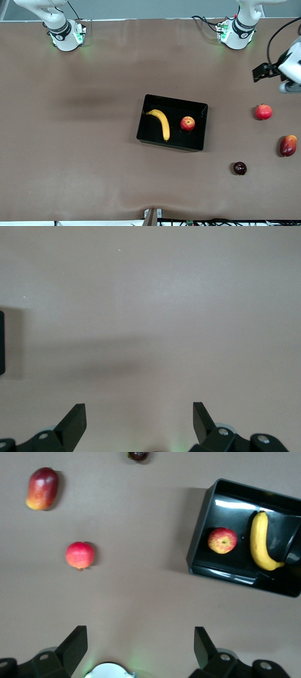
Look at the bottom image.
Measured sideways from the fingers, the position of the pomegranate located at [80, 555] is 19.1 cm left.
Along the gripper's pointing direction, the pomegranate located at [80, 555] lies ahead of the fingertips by 35.3 cm.
